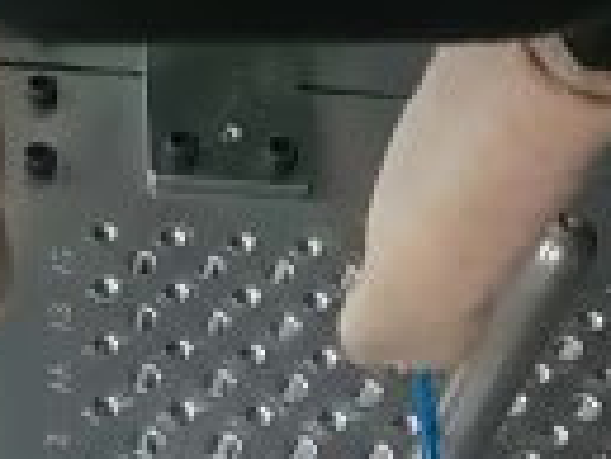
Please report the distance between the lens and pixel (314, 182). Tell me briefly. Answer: In this image, the depth of pixel (314, 182) is roughly 44.5 centimeters.
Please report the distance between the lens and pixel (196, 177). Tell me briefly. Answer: In this image, the depth of pixel (196, 177) is roughly 43.0 centimeters.
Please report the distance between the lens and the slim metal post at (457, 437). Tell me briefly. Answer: In this image, the depth of the slim metal post at (457, 437) is roughly 25.8 centimeters.
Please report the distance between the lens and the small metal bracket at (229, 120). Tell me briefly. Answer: In this image, the depth of the small metal bracket at (229, 120) is roughly 44.7 centimeters.
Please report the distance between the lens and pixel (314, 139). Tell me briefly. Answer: In this image, the depth of pixel (314, 139) is roughly 45.7 centimeters.
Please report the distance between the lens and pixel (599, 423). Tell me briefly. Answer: In this image, the depth of pixel (599, 423) is roughly 40.7 centimeters.
